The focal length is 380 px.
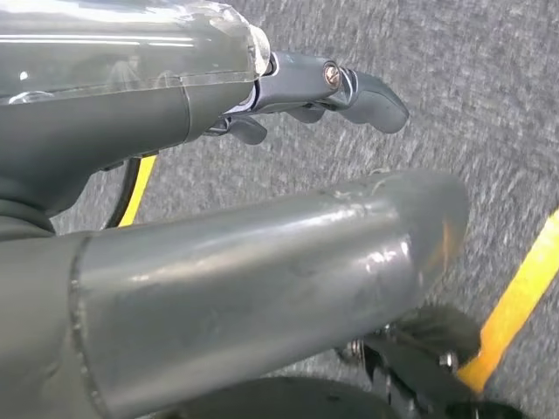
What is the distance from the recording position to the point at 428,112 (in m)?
0.63

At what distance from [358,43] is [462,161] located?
28.1 centimetres

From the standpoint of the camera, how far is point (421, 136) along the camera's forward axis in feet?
2.07

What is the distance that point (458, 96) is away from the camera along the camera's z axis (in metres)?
0.60

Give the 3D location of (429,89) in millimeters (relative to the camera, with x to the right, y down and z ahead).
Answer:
(255, -204, 624)

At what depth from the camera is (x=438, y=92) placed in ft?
2.03

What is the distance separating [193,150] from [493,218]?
0.60 m

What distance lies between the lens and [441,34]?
2.015 feet

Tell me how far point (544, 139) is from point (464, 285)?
0.26m

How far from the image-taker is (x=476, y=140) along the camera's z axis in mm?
594

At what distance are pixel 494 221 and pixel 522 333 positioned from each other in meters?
0.18

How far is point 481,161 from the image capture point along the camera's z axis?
59.2 centimetres

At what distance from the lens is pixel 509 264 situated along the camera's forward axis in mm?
577

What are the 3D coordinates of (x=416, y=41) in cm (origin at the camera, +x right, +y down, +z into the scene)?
(23.5, -28.9, 63.2)

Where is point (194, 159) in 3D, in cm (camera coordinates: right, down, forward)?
(-17.9, -10.7, 82.4)

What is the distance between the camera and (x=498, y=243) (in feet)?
1.92

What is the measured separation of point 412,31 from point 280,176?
0.35 m

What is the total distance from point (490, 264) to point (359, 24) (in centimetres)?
47.4
